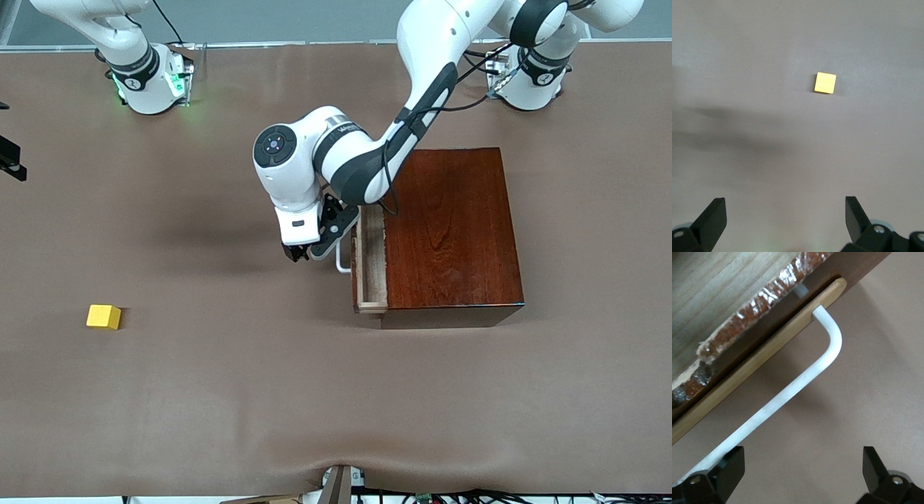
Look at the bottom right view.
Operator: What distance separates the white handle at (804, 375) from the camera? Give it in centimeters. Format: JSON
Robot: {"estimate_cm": 11.7}
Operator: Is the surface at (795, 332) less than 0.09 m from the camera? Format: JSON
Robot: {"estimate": false}
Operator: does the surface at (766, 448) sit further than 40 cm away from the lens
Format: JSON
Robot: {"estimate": false}
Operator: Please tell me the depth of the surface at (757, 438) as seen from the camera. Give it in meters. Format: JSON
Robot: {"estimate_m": 0.286}
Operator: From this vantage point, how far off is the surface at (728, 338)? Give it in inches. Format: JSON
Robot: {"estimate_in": 4.0}
